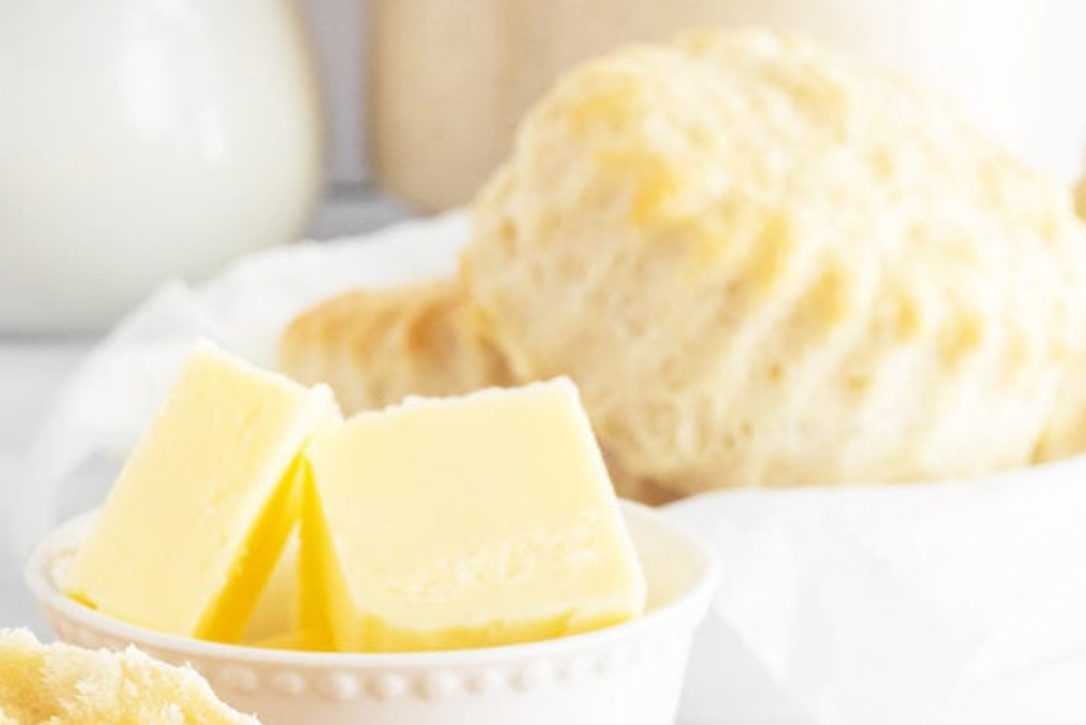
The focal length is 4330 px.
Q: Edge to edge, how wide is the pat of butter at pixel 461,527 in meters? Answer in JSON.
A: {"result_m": 0.04}
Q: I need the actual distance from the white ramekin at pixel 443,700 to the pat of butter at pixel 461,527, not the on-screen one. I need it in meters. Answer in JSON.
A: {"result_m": 0.02}
